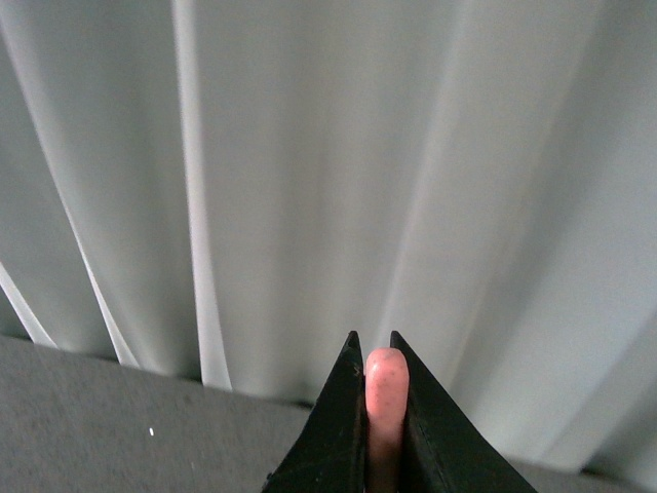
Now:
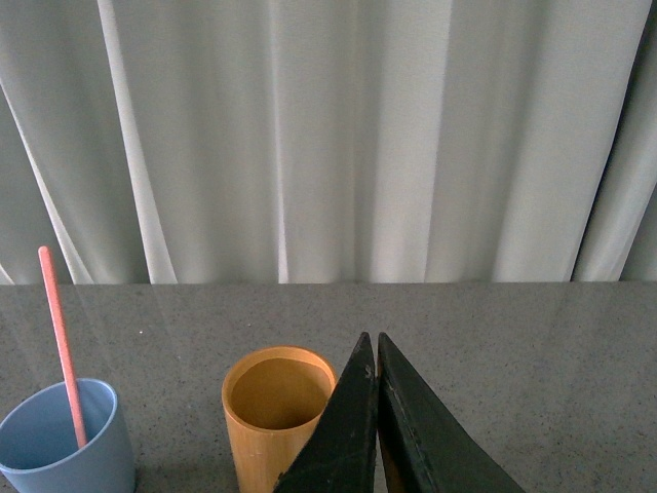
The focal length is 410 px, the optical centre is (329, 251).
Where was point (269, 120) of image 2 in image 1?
[385, 259]
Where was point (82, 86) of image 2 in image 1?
[149, 172]
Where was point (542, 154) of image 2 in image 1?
out of view
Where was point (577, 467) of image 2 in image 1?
out of view
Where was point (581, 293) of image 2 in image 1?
out of view
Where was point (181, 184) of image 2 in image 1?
[254, 307]
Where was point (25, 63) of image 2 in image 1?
[80, 151]
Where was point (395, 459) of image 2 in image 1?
on the gripper
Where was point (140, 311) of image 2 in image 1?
[184, 433]
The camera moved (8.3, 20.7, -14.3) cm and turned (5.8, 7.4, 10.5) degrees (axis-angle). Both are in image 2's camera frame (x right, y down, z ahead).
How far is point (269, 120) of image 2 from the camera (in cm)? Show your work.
In image 1: (385, 259)
Lens distortion: small
Without the rotation = (385, 259) rotated by (-5.8, -7.4, -10.5) degrees = (336, 295)
Shift in y = 295 - 120 = 175 px
Pixels from centre = 295 - 251 = 44 px
Depth = (focal length * move down - pixels from centre * move ahead) / shift = (410 * 20.7 - 44 * (-14.3)) / 175 = (8487 - (-629.2)) / 175 = 9116.2 / 175 = 52.1 cm
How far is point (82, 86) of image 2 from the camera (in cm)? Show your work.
In image 1: (149, 172)
Lens distortion: small
Without the rotation = (149, 172) rotated by (-5.8, -7.4, -10.5) degrees = (76, 251)
Shift in y = 251 - 86 = 165 px
Pixels from centre = 251 - 251 = 0 px
Depth = (focal length * move down - pixels from centre * move ahead) / shift = (410 * 20.7 - 0 * (-14.3)) / 165 = (8487 - 0) / 165 = 8487 / 165 = 51.4 cm
